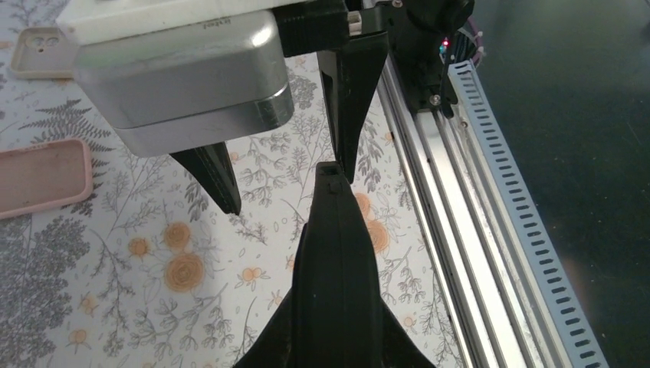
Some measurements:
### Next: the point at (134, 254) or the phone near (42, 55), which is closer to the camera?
the point at (134, 254)

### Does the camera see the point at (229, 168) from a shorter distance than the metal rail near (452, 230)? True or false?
true

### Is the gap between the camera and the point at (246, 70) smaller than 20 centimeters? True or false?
true

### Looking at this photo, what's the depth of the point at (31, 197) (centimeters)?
35.1 centimeters

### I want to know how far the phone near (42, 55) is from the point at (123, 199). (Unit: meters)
0.237 meters

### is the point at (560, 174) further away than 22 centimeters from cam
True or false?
true

